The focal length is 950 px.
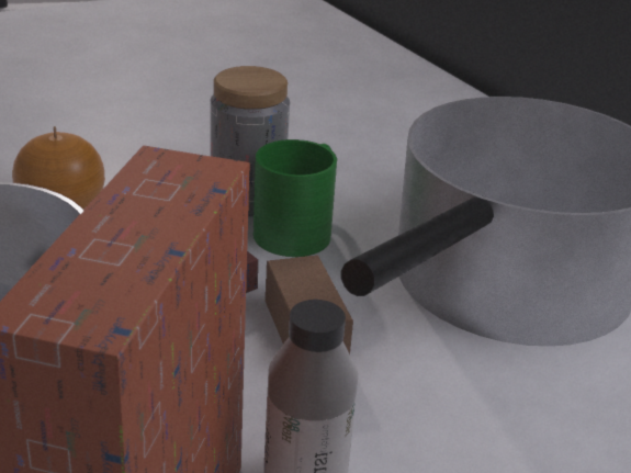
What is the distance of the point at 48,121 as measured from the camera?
3.253ft

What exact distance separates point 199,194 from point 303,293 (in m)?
0.253

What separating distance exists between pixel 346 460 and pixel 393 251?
4.87 inches

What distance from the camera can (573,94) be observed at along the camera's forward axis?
1017 millimetres

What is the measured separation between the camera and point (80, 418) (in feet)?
1.184

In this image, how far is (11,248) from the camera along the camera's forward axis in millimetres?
746

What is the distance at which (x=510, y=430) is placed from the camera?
63.4 cm

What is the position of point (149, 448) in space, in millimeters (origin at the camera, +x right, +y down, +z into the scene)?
(-69, 89, 396)

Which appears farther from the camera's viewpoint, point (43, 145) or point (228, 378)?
point (43, 145)

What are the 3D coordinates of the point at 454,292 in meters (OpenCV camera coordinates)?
(0.104, 0.042, 0.715)

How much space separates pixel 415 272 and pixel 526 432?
6.40 inches

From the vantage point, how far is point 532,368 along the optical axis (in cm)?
69.2

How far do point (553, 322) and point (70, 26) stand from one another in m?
0.803

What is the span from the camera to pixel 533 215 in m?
0.655

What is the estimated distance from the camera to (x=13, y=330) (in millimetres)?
349

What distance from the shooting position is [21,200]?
745 millimetres

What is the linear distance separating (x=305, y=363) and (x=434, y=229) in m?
0.138

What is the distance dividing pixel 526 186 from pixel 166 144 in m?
0.359

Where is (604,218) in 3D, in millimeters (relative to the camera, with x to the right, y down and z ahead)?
(197, -12, 657)
